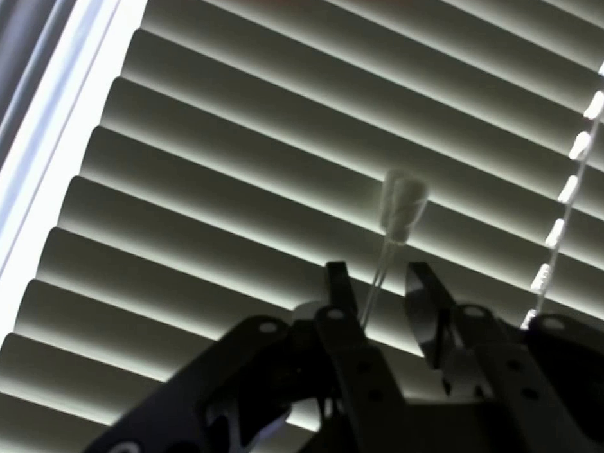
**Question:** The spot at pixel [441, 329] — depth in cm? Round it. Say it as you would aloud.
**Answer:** Thirteen centimetres.

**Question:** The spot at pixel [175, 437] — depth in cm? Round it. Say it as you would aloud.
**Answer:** Eight centimetres.

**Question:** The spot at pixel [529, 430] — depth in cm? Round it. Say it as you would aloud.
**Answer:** Eight centimetres.

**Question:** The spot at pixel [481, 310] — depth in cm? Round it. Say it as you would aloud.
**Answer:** Thirteen centimetres.

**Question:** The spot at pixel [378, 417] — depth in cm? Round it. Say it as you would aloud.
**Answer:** Eight centimetres.

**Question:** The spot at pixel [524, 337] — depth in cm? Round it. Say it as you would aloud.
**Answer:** Twelve centimetres.

